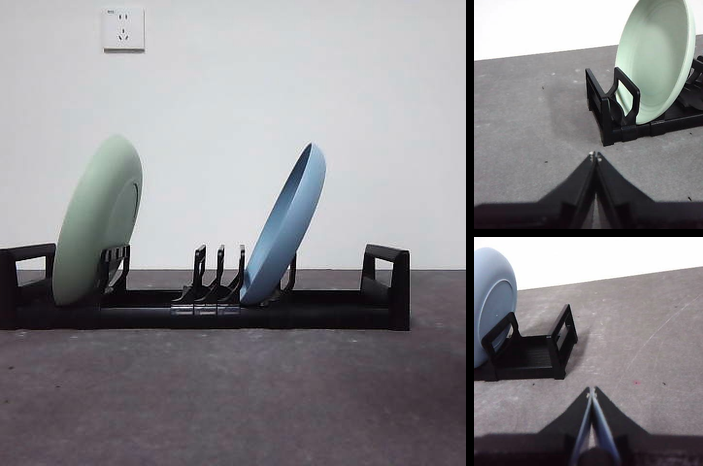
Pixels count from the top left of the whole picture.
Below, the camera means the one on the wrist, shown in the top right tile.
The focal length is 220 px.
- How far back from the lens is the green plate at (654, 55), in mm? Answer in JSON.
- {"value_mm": 341}
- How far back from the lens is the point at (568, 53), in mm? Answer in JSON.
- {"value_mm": 726}
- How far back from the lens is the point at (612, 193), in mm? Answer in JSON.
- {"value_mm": 84}
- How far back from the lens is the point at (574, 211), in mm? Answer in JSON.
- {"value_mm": 72}
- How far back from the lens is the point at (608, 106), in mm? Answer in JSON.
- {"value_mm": 294}
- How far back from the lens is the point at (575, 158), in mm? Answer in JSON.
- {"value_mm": 305}
